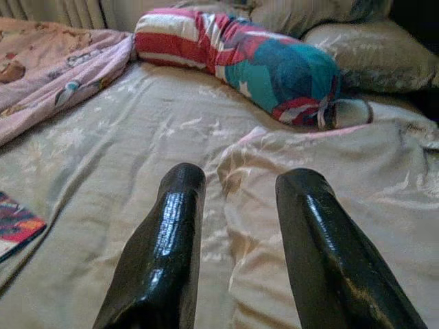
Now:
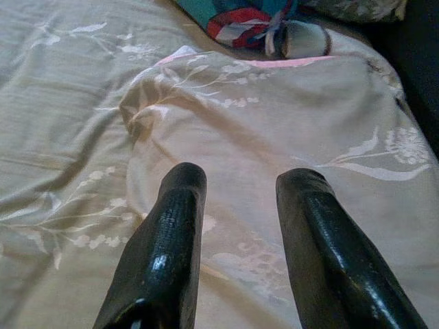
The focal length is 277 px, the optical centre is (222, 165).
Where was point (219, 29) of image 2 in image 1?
[281, 113]
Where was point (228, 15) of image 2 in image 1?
[286, 103]
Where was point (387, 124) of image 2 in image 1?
[417, 170]
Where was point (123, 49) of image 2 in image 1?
[213, 133]
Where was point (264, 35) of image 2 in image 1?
[316, 113]
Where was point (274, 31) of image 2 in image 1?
[323, 110]
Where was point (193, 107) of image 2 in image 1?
[267, 166]
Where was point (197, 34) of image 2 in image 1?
[265, 118]
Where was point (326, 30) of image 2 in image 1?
[369, 103]
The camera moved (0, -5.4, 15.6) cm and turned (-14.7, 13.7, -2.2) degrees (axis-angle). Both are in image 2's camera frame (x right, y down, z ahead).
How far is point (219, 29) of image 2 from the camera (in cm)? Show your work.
Match in image 1: (281, 113)
Lens distortion: small
Without the rotation = (281, 113) rotated by (14.7, -13.7, 2.2) degrees = (219, 37)
Shift in y = 37 - 29 = 8 px, too small to triangulate
Depth by eye ≈ 52.9 cm
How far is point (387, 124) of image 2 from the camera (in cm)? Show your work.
Match in image 1: (417, 170)
Lens distortion: small
Without the rotation = (417, 170) rotated by (14.7, -13.7, 2.2) degrees = (335, 107)
Shift in x = 335 - 387 = -52 px
Pixels from centre = 335 - 222 = 113 px
Depth = (focal length · move right - pixels from centre · move ahead) / shift = (277 · 0 - 113 · 15.6) / (-52) = (0 - 1762.8) / (-52) = -1762.8 / (-52) = 33.9 cm
